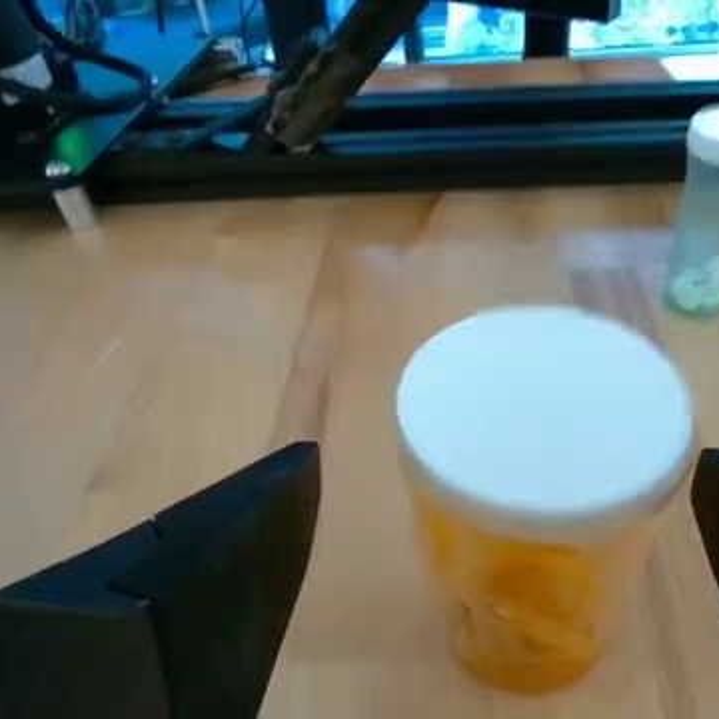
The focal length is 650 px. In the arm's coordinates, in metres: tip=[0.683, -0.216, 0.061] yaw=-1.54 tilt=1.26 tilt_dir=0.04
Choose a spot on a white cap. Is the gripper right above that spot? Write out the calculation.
White cap: pixel (544, 502)
Spot straight below the gripper: (510, 477)
Offset right in the image ≈ 0.002 m
Offset up in the image ≈ -0.018 m
Image right, in the arm's axes = (cos(yaw), sin(yaw)) = (cos(-1.54), sin(-1.54)) = (0.031, -1.000)
Image up, in the arm's axes = (-sin(yaw), cos(yaw)) = (1.000, 0.031)
Move = offset right × image right + offset up × image up = 0.002 × (0.031, -1.000) + (-0.018) × (1.000, 0.031) = (-0.018, -0.003) m
Goal = tip + move = (0.683, -0.216) + (-0.018, -0.003) = (0.665, -0.219) m
Distance to move = √((-0.018)² + (-0.003)²) = 0.018 m
Lined up (within 0.02 m)? 0.018 < 0.02, so yes
